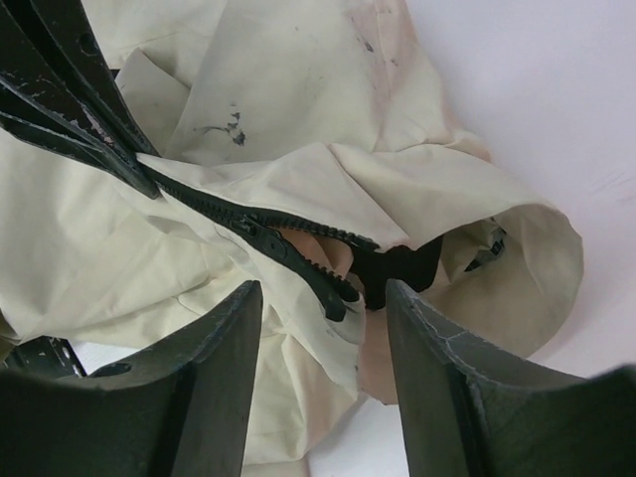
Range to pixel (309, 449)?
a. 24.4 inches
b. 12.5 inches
b.
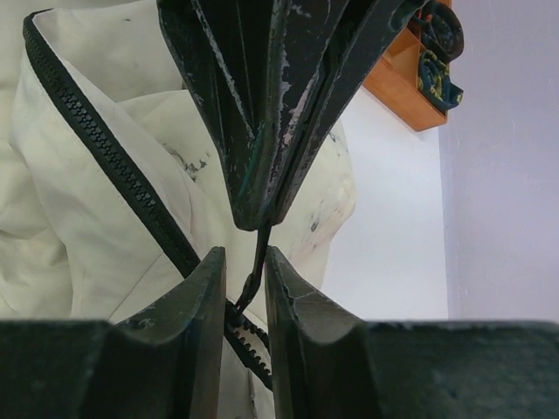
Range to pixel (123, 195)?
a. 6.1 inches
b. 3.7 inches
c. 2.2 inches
a.
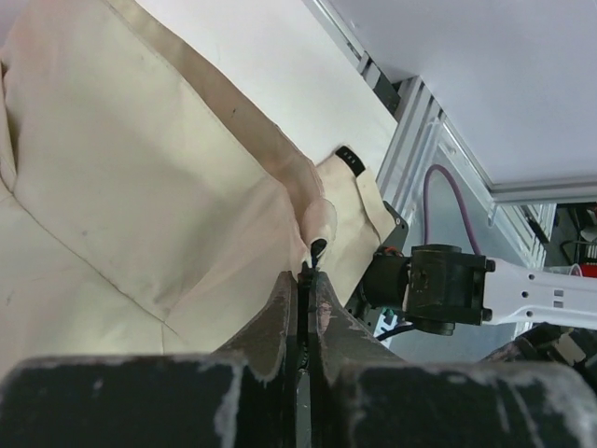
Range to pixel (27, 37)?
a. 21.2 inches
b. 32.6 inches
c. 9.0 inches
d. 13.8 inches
c.
